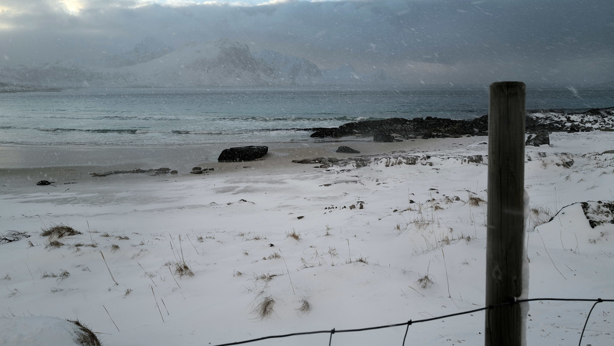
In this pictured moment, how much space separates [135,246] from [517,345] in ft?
18.1

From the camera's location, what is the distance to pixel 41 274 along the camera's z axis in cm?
486

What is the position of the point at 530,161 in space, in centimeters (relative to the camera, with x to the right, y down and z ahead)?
(621, -33, 1025)

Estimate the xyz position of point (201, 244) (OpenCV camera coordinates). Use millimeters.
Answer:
(-1760, 1187, 6145)

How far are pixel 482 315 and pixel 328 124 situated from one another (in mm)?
31737

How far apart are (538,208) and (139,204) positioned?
30.5 feet

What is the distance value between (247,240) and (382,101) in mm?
69842

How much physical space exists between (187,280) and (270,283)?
113 centimetres

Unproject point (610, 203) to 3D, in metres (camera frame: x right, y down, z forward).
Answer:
(4.08, 0.41, 4.96)

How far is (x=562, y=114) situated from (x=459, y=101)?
151 ft

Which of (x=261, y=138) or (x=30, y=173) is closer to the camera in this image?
(x=30, y=173)

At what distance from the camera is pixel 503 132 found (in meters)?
1.99

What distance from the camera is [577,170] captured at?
8555 millimetres

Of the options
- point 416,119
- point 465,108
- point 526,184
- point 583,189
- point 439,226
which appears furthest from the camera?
point 465,108

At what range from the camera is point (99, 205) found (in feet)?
32.4

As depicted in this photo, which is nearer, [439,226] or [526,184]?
[439,226]

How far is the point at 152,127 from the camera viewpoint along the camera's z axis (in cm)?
3203

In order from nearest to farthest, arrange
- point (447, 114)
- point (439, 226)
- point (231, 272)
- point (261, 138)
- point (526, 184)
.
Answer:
point (231, 272) → point (439, 226) → point (526, 184) → point (261, 138) → point (447, 114)

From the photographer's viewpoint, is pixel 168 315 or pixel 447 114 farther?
pixel 447 114

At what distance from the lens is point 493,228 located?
6.82ft

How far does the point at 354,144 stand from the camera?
22141 millimetres

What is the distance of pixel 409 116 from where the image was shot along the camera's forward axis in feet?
139

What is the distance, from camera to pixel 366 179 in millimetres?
11719
